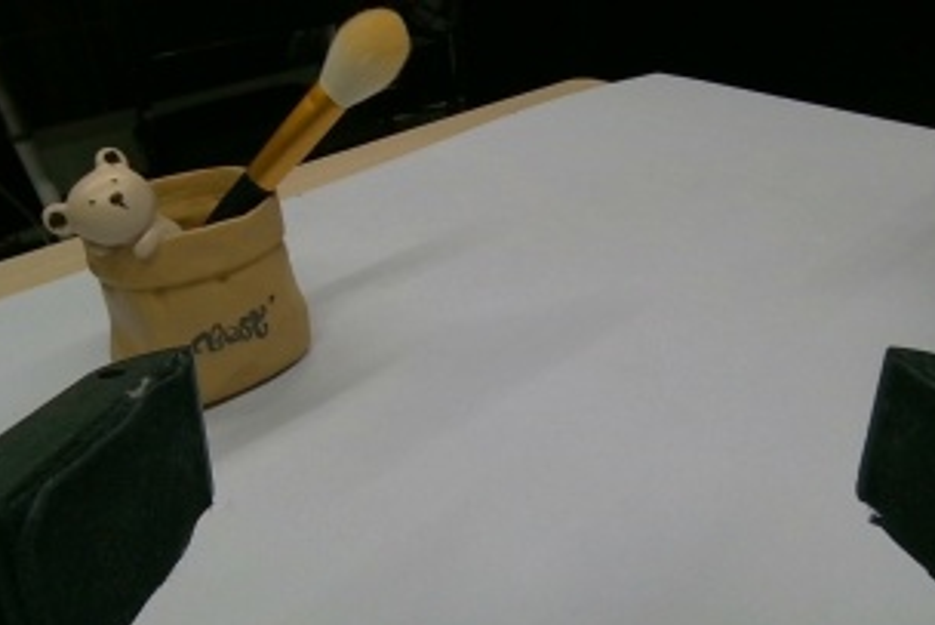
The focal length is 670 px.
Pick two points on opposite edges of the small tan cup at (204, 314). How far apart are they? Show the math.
Physical size ≈ 9.8 cm
Endpoints: (168, 180), (226, 394)
Apparent size = sqrt((226 - 168)^2 + (394 - 180)^2) = 222 px
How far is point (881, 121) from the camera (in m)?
0.520
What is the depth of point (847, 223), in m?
0.389
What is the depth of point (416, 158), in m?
0.498
